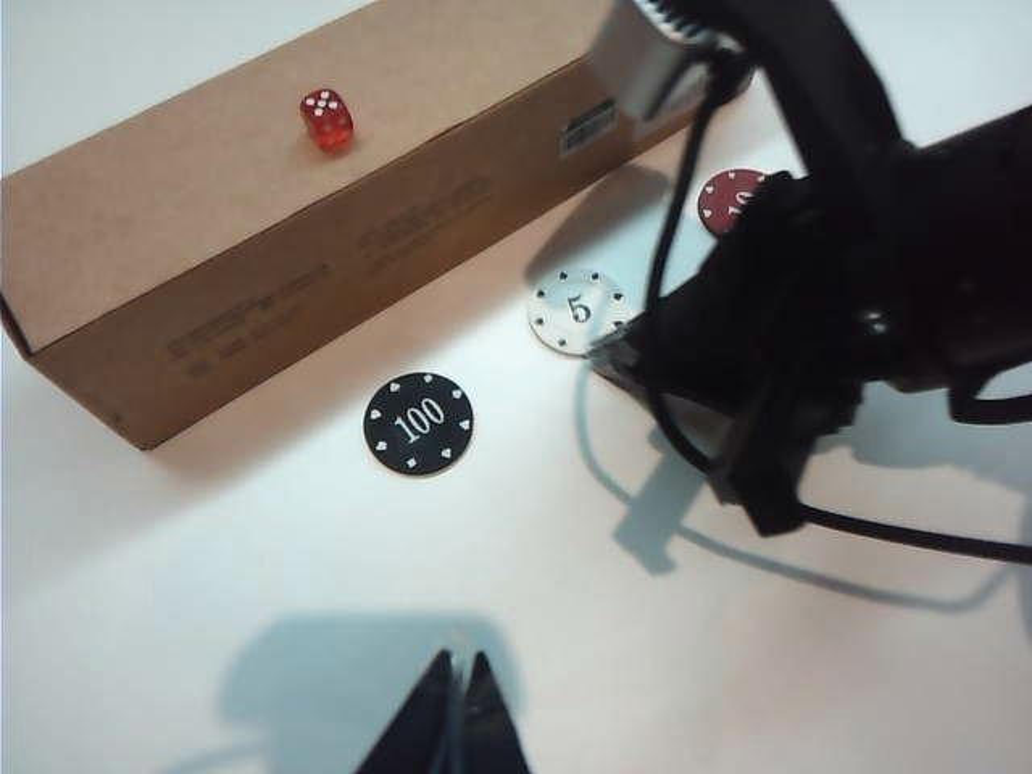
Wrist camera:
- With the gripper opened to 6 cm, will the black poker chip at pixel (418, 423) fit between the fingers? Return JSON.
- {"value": true}
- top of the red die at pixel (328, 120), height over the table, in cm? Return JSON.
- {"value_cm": 7.8}
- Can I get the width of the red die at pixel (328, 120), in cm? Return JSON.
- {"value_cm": 1.3}
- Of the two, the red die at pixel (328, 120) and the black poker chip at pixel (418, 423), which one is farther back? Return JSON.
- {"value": "black poker chip"}
